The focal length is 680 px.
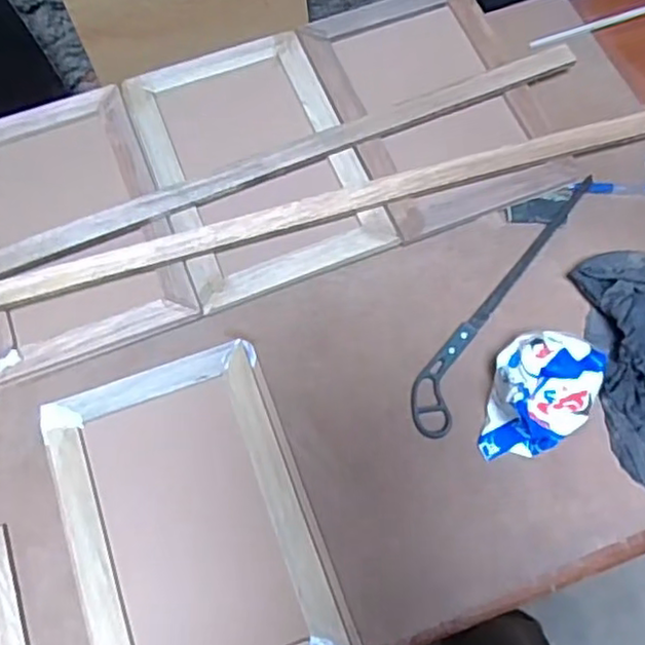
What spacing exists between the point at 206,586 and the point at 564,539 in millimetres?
322

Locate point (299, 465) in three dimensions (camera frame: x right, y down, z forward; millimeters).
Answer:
(-21, 130, 617)

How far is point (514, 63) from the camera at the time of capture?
2.465 feet

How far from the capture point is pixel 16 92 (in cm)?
101.4

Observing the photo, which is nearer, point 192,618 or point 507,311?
point 192,618

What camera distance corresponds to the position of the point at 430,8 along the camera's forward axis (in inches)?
31.92

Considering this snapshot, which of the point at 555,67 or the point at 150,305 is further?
the point at 555,67

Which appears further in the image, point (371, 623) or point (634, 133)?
point (634, 133)

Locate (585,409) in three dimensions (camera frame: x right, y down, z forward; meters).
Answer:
(0.237, 0.078, 0.614)

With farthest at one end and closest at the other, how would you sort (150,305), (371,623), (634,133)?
(634,133) → (150,305) → (371,623)

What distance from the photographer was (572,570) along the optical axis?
595 mm

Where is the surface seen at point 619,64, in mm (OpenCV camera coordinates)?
(346, -301, 793)

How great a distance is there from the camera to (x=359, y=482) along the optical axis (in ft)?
2.002

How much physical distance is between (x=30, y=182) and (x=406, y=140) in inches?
15.84

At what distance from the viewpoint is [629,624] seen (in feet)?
4.165

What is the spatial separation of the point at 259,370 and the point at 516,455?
9.85 inches

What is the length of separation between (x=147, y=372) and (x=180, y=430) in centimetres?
6.5

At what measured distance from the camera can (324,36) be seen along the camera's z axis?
0.795m

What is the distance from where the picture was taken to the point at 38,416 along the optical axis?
2.070 ft

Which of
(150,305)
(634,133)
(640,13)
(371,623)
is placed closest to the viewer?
(371,623)

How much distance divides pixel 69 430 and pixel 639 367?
52.2 cm

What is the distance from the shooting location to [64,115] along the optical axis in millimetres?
758

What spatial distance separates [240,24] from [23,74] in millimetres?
328
